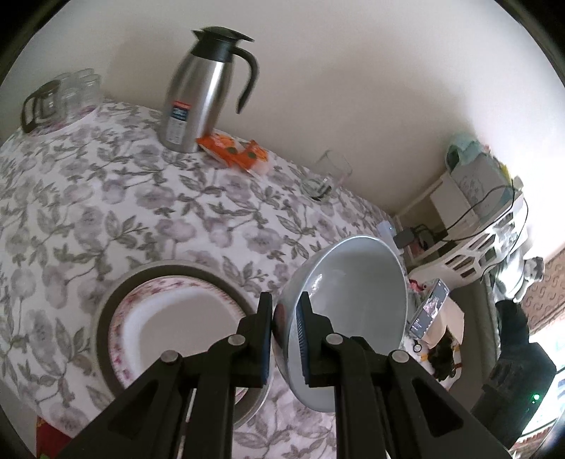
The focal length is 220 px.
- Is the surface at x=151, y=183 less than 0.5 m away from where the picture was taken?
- Yep
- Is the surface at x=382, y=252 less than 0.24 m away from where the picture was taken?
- Yep
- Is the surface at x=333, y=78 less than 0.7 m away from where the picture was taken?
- Yep
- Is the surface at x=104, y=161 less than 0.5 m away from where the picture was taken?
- Yep
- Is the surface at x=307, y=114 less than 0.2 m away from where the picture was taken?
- Nope
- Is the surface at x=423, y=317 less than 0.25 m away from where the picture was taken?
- Nope
